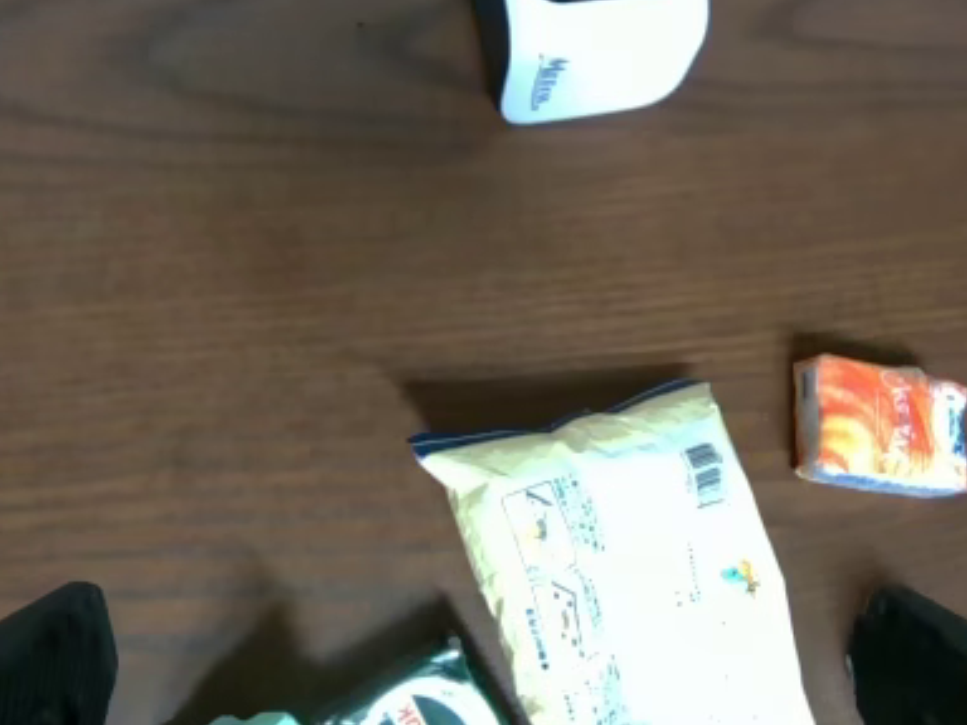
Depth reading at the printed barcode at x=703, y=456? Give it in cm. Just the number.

31.4

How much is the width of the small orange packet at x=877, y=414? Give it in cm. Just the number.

6.8

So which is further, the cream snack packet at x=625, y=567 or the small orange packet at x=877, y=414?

small orange packet

